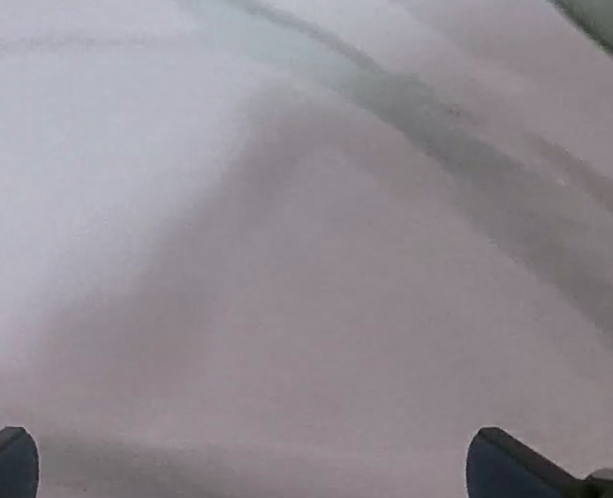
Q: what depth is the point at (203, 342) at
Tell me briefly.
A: The point at (203, 342) has a depth from the camera of 0.276 meters.
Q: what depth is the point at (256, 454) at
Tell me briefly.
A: The point at (256, 454) has a depth from the camera of 0.255 meters.
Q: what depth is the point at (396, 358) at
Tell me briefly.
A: The point at (396, 358) has a depth from the camera of 0.301 meters.
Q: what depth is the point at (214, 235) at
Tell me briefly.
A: The point at (214, 235) has a depth from the camera of 0.309 meters.
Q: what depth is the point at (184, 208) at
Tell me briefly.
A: The point at (184, 208) has a depth from the camera of 0.311 meters.
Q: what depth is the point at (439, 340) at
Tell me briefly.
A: The point at (439, 340) has a depth from the camera of 0.313 meters.
